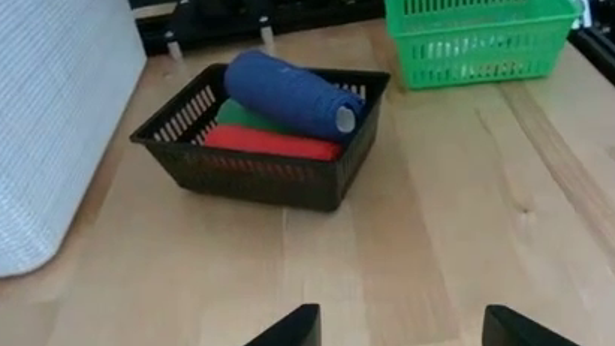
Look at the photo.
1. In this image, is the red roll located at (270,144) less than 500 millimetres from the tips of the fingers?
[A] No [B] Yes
[B] Yes
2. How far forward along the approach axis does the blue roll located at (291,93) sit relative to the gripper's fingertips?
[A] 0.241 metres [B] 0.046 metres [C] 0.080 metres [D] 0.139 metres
[A] 0.241 metres
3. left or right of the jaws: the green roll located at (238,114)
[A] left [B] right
[A] left
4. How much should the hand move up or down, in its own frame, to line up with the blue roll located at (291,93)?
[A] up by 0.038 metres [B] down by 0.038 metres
[A] up by 0.038 metres
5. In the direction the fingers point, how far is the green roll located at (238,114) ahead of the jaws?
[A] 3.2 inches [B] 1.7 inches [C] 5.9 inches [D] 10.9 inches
[D] 10.9 inches
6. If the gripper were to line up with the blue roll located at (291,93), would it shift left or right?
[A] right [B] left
[B] left
